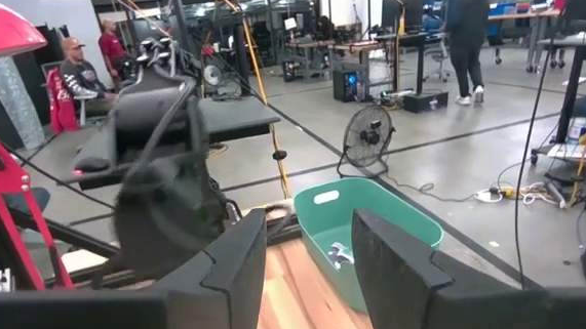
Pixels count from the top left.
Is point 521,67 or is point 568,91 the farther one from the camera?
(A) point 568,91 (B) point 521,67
(B)
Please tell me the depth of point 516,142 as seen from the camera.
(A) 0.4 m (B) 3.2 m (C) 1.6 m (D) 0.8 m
(B)
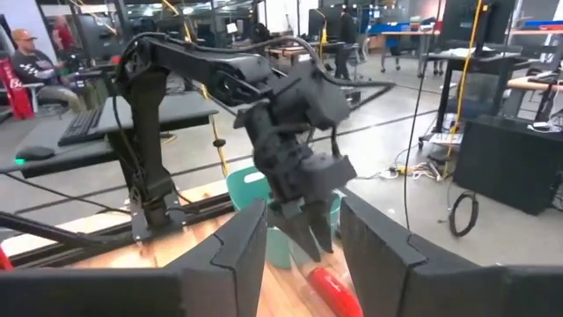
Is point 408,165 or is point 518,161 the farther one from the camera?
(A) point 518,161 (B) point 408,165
(B)
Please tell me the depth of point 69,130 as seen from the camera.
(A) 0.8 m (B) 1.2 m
(B)
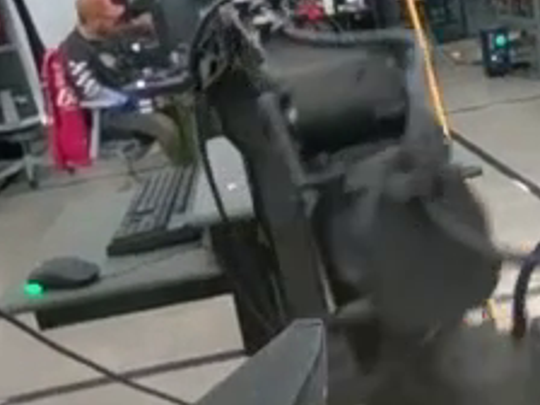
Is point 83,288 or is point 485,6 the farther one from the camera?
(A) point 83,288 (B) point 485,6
(B)
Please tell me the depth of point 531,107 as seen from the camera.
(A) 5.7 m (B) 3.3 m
(A)
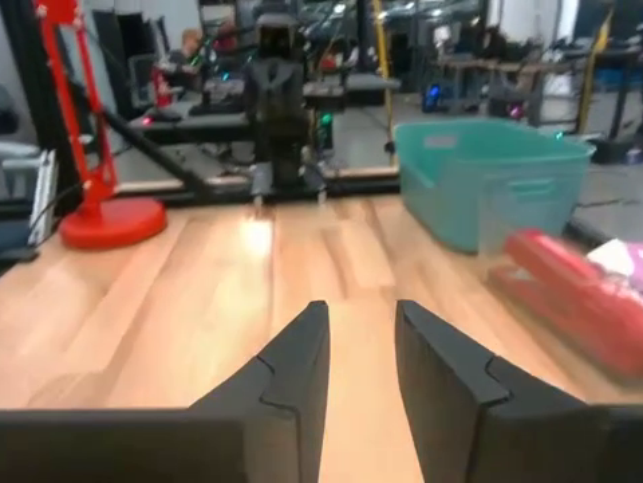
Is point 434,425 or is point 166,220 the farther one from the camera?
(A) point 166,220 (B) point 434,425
(A)
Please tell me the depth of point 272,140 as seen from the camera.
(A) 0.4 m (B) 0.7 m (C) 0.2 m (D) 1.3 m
(B)
